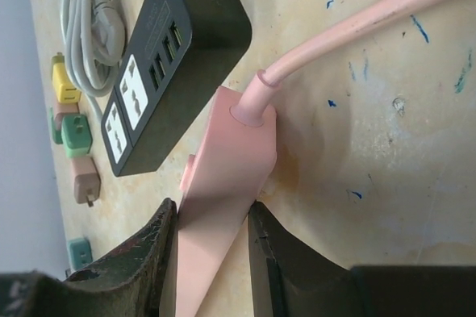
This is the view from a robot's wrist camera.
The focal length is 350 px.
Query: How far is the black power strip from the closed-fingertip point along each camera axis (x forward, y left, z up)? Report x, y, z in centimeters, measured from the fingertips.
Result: (-0.4, 1.2, 7.0)
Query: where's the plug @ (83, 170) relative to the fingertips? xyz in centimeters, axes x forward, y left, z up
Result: (26.6, 17.1, 0.7)
